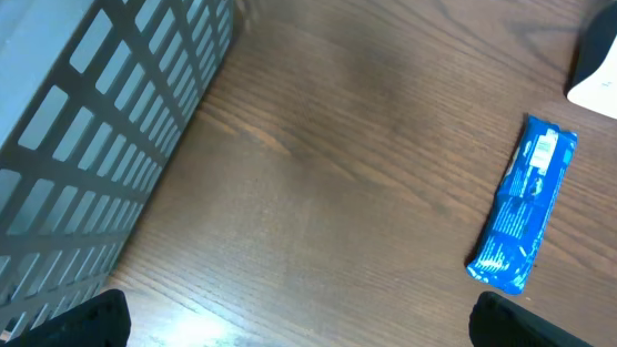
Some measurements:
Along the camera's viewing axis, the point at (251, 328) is 13.7 inches out.
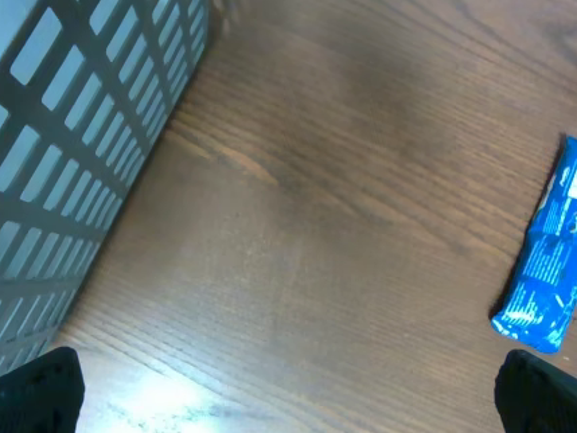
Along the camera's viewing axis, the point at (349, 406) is 14.2 inches out.
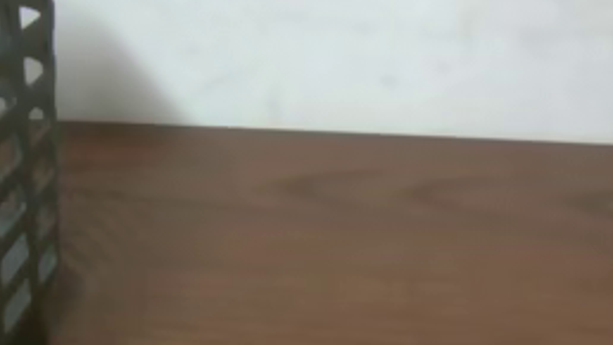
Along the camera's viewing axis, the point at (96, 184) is 21.0 inches out.
